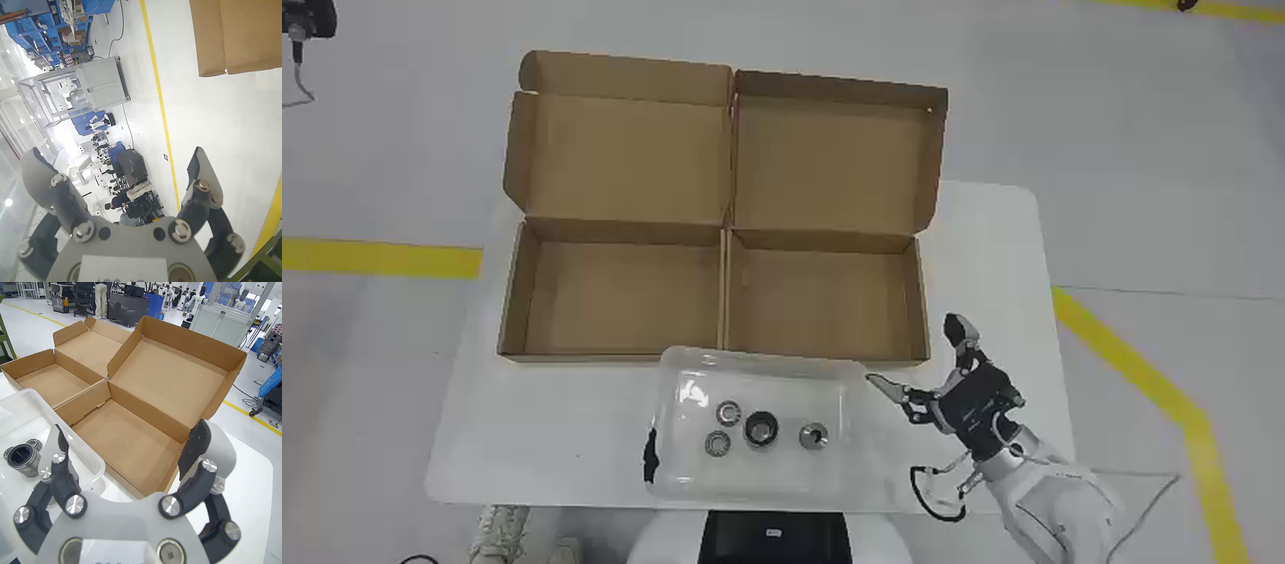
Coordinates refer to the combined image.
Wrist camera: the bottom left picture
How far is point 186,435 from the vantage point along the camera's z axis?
0.37 metres

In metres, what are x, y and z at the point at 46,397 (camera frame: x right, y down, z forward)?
(-0.324, -0.087, 0.403)

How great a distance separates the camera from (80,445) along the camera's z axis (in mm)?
259

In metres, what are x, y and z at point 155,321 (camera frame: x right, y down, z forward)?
(0.046, -0.309, 0.371)

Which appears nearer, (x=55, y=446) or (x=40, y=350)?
(x=55, y=446)

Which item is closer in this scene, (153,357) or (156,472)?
(156,472)

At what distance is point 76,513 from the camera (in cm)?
5.2

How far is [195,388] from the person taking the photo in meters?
0.37

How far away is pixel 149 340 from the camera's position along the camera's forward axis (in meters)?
0.42

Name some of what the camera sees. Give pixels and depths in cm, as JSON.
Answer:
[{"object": "bin", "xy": [88, 450], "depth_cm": 24.4}, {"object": "sleeve", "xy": [22, 459], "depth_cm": 24.4}]

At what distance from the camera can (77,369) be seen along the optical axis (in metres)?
0.47

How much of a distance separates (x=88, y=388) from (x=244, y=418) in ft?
6.29

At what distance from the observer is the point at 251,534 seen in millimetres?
289

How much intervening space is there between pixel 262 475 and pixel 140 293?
419.4 centimetres

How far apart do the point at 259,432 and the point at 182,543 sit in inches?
78.70

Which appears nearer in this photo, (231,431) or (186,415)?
(186,415)

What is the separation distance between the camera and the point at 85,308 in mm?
3024

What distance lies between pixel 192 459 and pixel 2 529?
36.6cm
